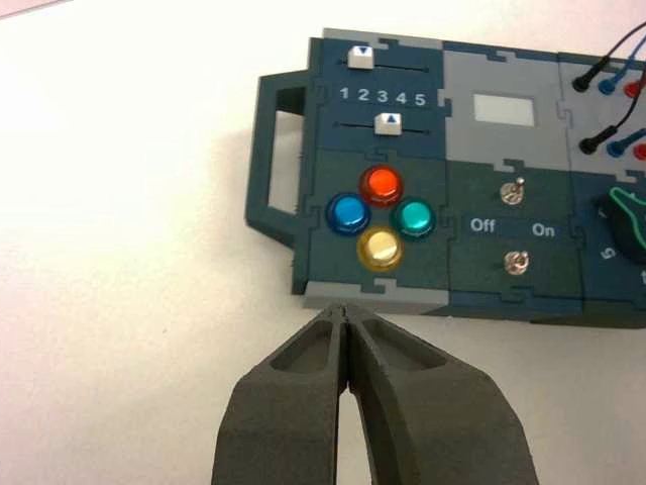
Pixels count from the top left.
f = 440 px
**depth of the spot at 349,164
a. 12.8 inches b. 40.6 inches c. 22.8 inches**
a. 12.8 inches

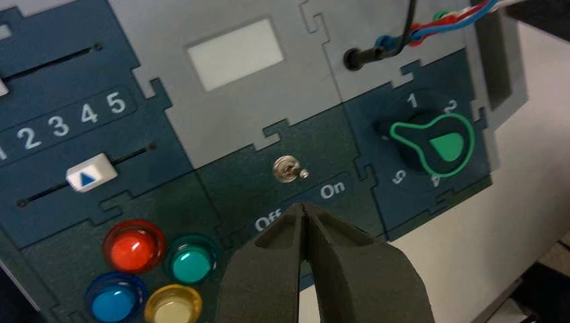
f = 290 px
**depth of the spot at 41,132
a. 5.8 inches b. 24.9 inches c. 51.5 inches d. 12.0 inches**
a. 5.8 inches

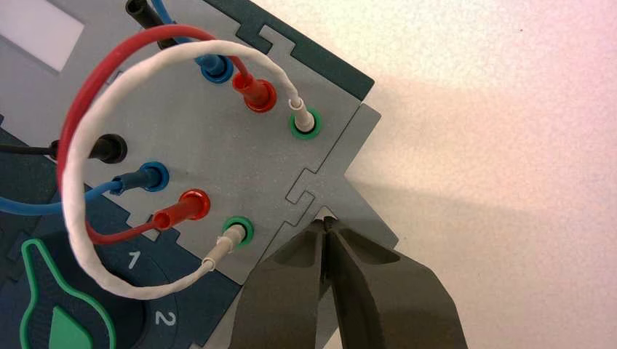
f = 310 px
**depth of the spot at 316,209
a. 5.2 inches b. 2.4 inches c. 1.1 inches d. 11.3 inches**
a. 5.2 inches

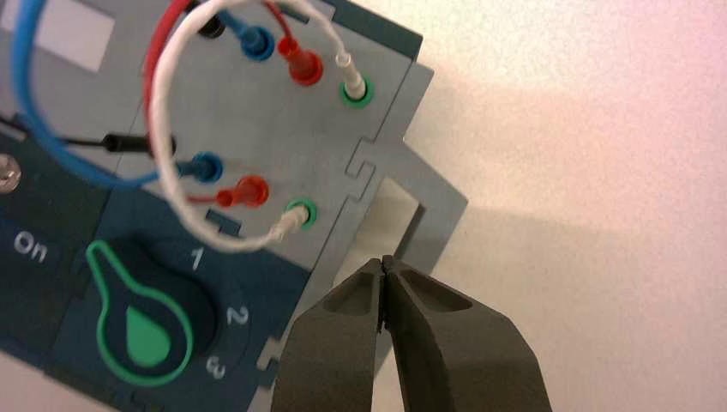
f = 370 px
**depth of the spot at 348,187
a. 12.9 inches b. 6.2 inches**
b. 6.2 inches

